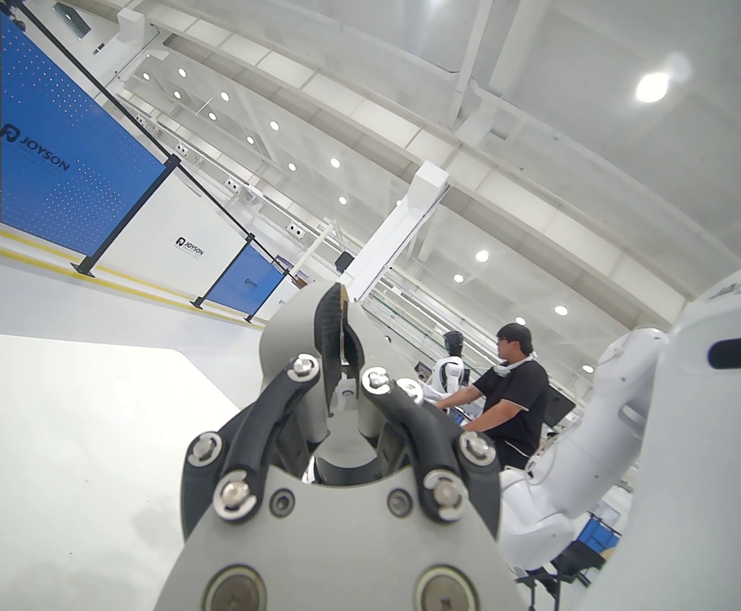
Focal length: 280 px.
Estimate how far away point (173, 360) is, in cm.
63.4
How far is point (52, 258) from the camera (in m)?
1.753
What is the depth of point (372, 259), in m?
3.887
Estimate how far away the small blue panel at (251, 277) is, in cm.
405.8
